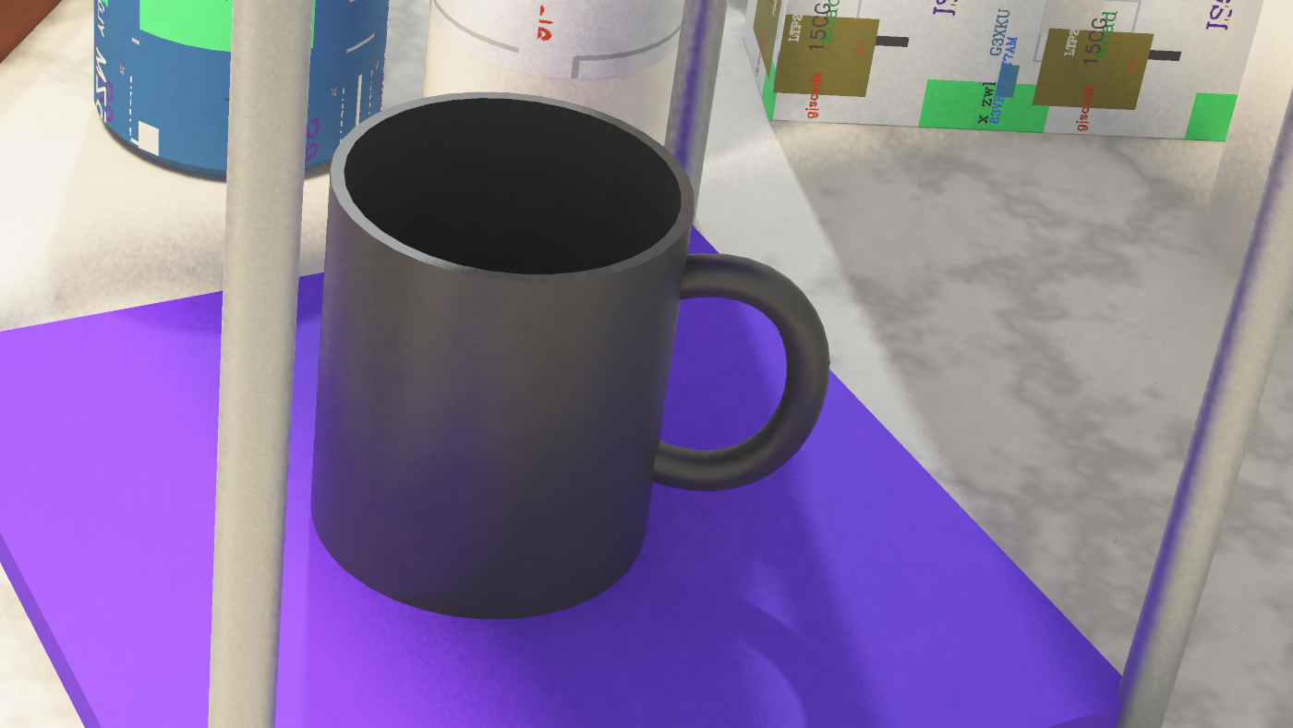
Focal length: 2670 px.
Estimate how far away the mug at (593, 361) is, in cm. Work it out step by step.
Actual size ≈ 11.6 cm
Edges: (319, 345), (828, 375)
Size in pixels = sqrt((828 - 319)^2 + (375 - 345)^2) = 510 px
Depth = focal length * actual size / size in pixels = 2670 * 11.6 / 510 = 60.7 cm
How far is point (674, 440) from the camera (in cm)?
68.1
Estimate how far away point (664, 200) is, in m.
0.614
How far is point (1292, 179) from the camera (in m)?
0.534
